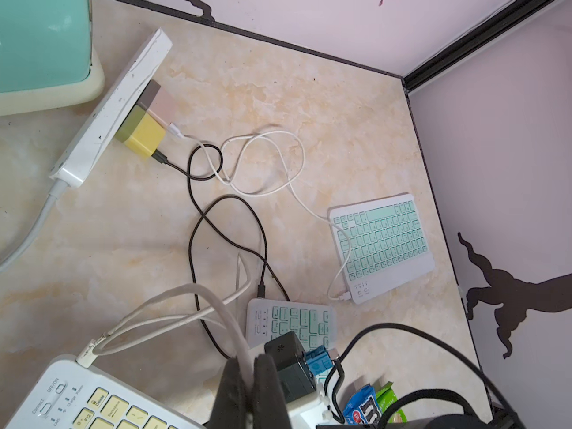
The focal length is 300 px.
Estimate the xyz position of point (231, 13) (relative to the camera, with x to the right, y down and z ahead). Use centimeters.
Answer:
(-9.5, -32.3, 49.3)

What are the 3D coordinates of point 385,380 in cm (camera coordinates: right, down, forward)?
(15.3, 24.8, 50.6)

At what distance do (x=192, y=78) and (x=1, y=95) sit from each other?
0.233 metres

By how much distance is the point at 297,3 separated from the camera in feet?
1.695

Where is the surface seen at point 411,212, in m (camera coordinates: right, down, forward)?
(0.251, -0.005, 0.654)

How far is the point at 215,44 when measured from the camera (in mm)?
458

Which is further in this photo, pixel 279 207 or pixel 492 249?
pixel 492 249

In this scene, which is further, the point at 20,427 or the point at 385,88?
the point at 385,88

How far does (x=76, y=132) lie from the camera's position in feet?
1.016

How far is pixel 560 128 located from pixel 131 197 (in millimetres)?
754

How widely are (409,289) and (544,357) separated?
0.305m

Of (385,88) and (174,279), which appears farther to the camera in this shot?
(385,88)

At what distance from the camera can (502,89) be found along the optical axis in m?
0.684

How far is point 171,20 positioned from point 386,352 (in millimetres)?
599

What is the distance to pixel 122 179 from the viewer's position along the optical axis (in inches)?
13.00

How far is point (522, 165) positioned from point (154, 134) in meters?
0.708

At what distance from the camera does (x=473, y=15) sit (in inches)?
26.10

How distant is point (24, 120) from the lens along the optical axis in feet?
0.923

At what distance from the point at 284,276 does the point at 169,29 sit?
1.252 feet

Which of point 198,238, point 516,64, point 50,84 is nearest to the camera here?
point 50,84

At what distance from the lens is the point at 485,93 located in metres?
0.707

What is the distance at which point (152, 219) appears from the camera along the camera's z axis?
13.46 inches

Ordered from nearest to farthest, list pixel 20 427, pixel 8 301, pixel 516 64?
pixel 20 427 → pixel 8 301 → pixel 516 64
